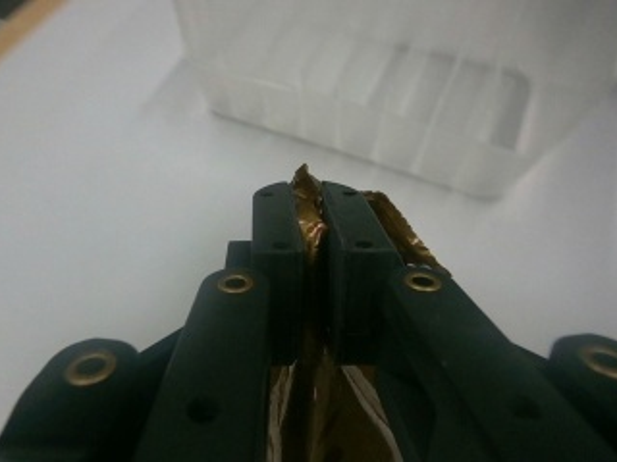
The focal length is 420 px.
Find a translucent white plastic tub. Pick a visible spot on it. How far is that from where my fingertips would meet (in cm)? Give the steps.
Where the fingertips would meet: pixel (315, 238), depth: about 11.2 cm
Translucent white plastic tub: pixel (440, 87), depth: about 30.4 cm
Forward = object depth - fingertip depth = 30.4 - 11.2 = 19.2 cm
Right of the fingertips: about 10.9 cm
Down from the fingertips: about -10.7 cm
Total distance = sqrt(forward^2 + right^2 + down^2) = sqrt(19.2^2 + 10.9^2 + (-10.7)^2) = 24.5 cm
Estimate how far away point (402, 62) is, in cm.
32.1
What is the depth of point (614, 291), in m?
0.221
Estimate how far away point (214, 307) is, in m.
0.069
